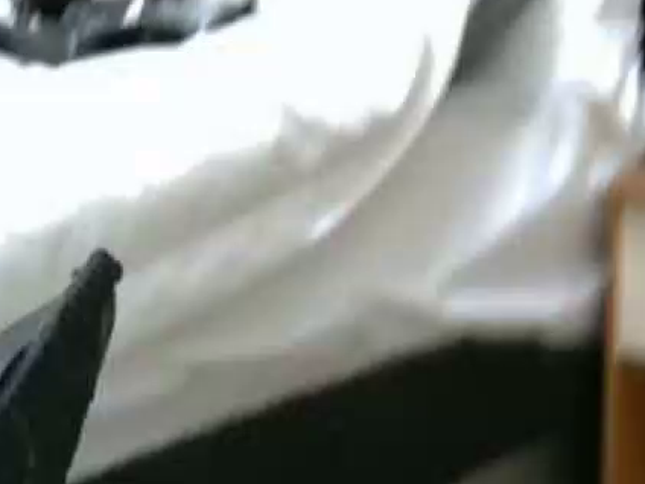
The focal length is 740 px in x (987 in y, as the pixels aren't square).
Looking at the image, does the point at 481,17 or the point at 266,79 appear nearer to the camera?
the point at 266,79

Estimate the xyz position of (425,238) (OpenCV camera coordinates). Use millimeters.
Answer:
(102, -2, 726)

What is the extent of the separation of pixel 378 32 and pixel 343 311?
199 mm

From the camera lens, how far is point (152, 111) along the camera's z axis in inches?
21.88

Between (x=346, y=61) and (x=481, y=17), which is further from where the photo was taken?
(x=481, y=17)

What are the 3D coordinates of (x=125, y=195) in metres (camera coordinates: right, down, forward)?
(-0.133, -0.023, 0.519)

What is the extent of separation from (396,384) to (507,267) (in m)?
0.156

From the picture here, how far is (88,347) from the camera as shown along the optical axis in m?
0.118

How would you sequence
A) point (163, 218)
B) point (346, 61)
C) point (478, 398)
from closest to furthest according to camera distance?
point (163, 218) < point (346, 61) < point (478, 398)

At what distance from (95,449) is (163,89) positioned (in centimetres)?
20.9

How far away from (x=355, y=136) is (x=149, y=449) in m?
0.259

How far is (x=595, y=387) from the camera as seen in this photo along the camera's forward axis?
1037 mm

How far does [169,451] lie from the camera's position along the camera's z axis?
61.5 centimetres

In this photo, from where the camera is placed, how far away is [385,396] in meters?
0.762

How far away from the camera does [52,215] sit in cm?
49.5

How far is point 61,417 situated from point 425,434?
731 mm

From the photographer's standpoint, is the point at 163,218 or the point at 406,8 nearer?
the point at 163,218

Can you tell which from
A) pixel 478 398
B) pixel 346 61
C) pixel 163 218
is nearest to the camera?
pixel 163 218

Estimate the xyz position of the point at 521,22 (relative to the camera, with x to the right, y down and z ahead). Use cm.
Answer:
(26.0, -21.5, 96.5)

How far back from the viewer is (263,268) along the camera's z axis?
59.2 cm

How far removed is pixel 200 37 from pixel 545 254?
0.422 m

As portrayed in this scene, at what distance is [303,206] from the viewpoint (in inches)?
24.36

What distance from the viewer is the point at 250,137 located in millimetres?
582
